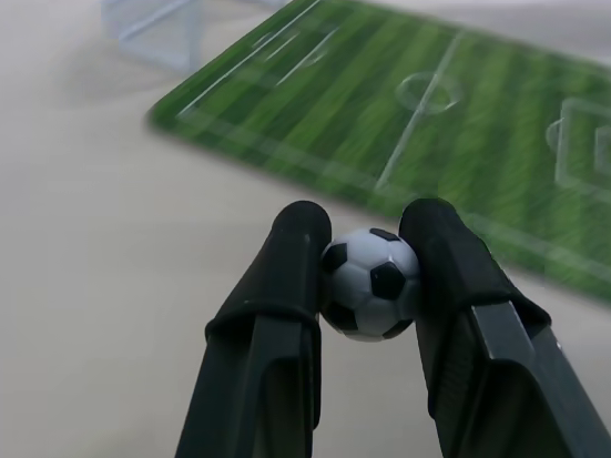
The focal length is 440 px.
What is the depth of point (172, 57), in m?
0.258
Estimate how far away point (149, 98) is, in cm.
23.0
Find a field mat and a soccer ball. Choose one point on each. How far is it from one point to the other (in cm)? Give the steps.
Field mat: pixel (465, 132), depth ≈ 22.3 cm
Soccer ball: pixel (370, 283), depth ≈ 7.8 cm
Gap in the image plane ≈ 7.9 cm
Depth gap = 22.3 − 7.8 = 14.5 cm
Distance = √(gap in the image plane² + depth gap²) = √(7.9² + 14.5²) = 16.5 cm
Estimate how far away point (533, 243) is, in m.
0.176
